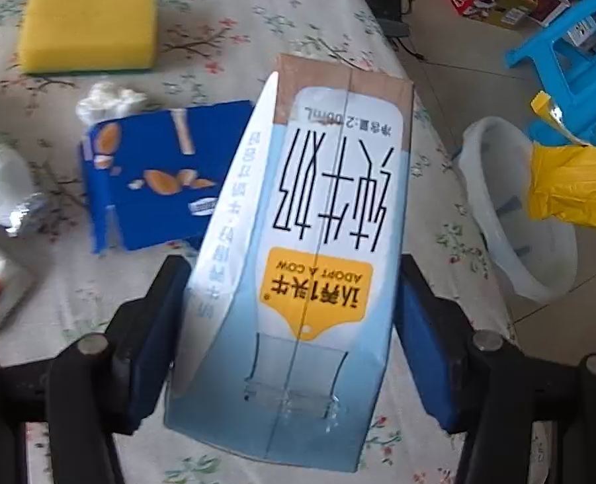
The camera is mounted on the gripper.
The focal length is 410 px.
Depth of pixel [72, 409] from the viewer? Reply in plain English.
Answer:
Around 6.0 cm.
Distance from camera to pixel [135, 447]: does it exceed 30 cm? Yes or no?
Answer:
no
Work out how far pixel [430, 78] is from the camera's viewpoint. Reply in plain English.
Answer:
The depth is 82.1 cm.
what depth is pixel [264, 24] at
Reply in plain English.
Answer:
Maybe 27.1 cm.
How far away does pixel [140, 279] sit from the point where this was shot? Reply in plain English.
Answer:
Roughly 19.4 cm.
Using depth, how far is pixel [72, 409] from pixel [135, 447]? Reply in plain English.
Answer:
Roughly 13.5 cm in a straight line.
